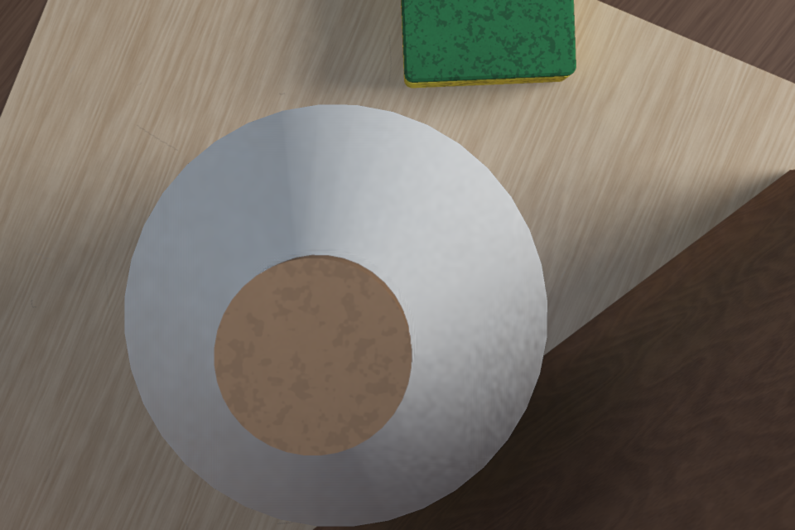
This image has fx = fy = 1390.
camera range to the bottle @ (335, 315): 0.210m
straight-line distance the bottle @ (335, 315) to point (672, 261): 0.324m
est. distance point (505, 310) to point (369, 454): 0.041m
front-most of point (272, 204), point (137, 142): Point (272, 204)
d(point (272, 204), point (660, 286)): 0.261m
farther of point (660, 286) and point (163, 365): Point (660, 286)
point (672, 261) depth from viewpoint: 0.515m
